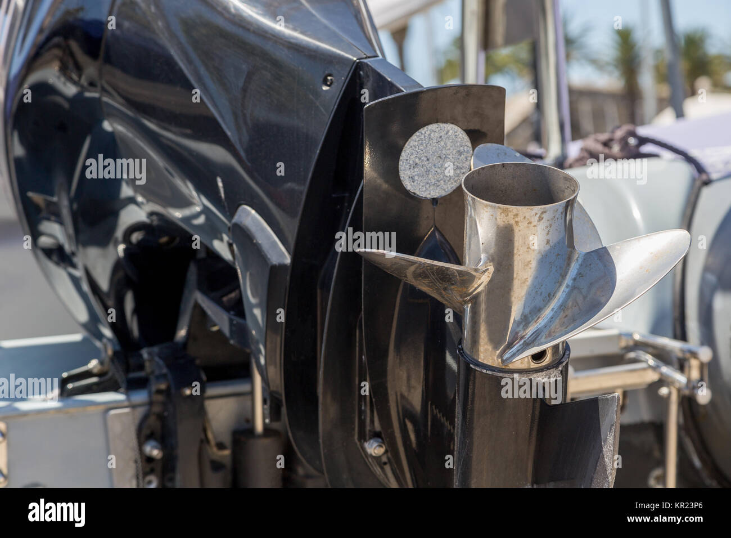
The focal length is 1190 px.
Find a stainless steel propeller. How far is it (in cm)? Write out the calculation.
Pixel: (533, 265)
Edge pixels: (363, 256), (682, 256)
Apparent span = 682 - 363 = 319 px
Physical span ~ 33.2 cm
Distance = focal length * physical span / apparent span = 1190 * 33.2 / 319 = 123.8 cm
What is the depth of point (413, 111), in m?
1.33
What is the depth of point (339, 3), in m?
1.54
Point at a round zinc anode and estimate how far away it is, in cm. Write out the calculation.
Pixel: (435, 160)
Edge pixels: (409, 192), (460, 129)
Apparent span = sqrt((460 - 409)**2 + (192 - 129)**2) = 81 px
Physical span ~ 9.2 cm
Distance = focal length * physical span / apparent span = 1190 * 9.2 / 81 = 135.2 cm
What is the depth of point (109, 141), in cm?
178.1
